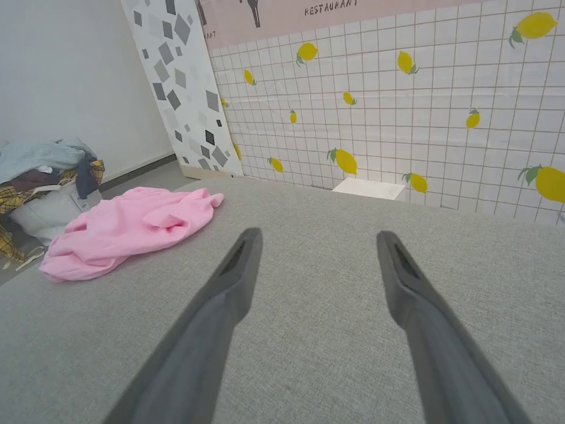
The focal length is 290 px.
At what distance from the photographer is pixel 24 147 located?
1300mm

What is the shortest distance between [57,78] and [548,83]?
83.01 inches

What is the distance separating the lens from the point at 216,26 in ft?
3.523

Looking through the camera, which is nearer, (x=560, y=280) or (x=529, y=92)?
(x=560, y=280)

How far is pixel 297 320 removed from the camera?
0.852ft

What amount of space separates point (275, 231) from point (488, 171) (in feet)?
2.176

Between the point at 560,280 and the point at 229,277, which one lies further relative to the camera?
the point at 560,280

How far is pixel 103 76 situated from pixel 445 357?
2167mm

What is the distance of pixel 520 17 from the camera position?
54.8 centimetres

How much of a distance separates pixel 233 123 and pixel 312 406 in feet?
4.014

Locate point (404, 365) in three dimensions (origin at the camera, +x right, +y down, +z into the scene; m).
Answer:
(0.088, 0.112, 0.203)

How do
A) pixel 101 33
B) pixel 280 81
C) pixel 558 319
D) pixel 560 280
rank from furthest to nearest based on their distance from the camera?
pixel 101 33, pixel 280 81, pixel 560 280, pixel 558 319

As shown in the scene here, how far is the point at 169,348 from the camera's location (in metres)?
0.065

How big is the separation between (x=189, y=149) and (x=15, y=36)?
978 millimetres

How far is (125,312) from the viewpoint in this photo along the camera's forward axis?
0.324m

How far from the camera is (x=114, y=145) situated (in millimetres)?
1894

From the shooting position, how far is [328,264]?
0.316 meters

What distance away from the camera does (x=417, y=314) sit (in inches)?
2.91

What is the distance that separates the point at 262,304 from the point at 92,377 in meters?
0.160

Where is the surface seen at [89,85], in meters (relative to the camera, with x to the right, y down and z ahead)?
(-1.097, -0.720, 1.721)

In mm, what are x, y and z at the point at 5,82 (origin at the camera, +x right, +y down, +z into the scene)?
(-1357, -634, 1477)

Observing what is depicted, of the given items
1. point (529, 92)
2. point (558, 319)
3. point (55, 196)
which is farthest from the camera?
point (55, 196)

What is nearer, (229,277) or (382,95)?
(229,277)
